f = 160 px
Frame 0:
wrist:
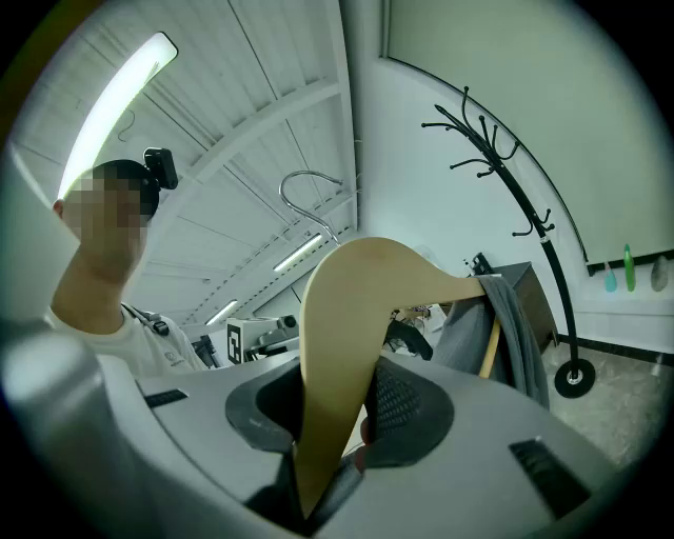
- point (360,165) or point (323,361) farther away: point (360,165)
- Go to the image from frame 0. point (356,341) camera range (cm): 8.4
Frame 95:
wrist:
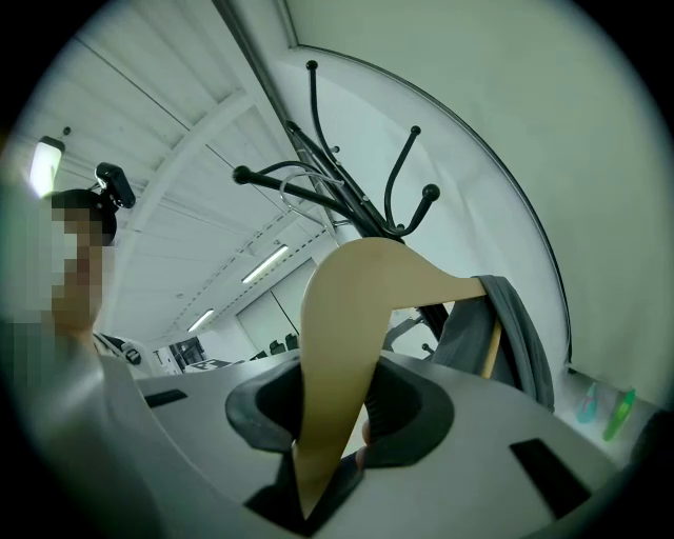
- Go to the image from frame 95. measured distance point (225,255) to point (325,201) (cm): 307.7
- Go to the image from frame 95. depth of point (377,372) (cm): 8.5
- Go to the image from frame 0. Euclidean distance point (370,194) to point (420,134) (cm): 166.0
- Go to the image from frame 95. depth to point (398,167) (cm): 26.2
